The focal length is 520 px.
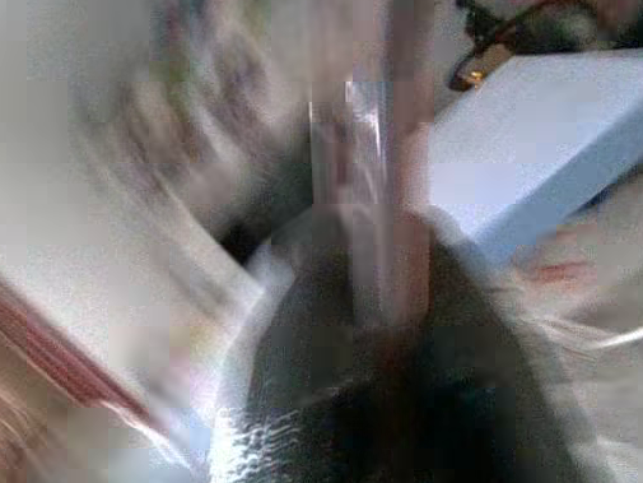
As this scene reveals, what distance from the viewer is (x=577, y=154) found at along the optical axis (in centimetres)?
46.1

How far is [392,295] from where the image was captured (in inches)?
2.42

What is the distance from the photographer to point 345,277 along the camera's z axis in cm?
6.6

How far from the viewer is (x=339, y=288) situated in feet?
0.212
